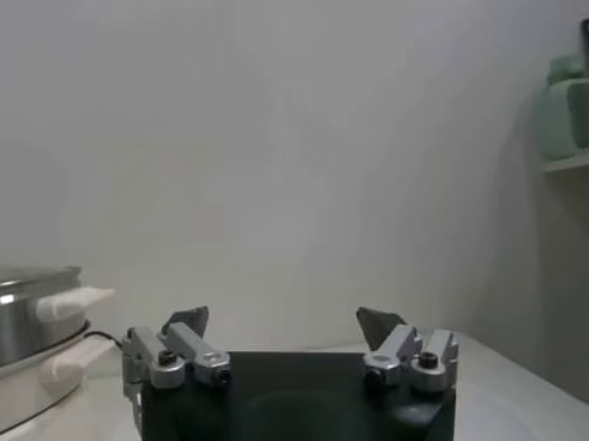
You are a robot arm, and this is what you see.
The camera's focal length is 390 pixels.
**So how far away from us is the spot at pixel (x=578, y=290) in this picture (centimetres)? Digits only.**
80.1

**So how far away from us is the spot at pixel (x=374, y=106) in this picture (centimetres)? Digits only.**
76.2

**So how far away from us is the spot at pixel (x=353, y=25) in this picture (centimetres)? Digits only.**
76.2

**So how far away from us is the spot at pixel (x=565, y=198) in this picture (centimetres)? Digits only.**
80.3

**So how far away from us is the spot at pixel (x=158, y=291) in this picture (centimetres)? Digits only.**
70.6

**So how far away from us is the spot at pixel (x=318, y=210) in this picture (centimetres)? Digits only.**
74.2

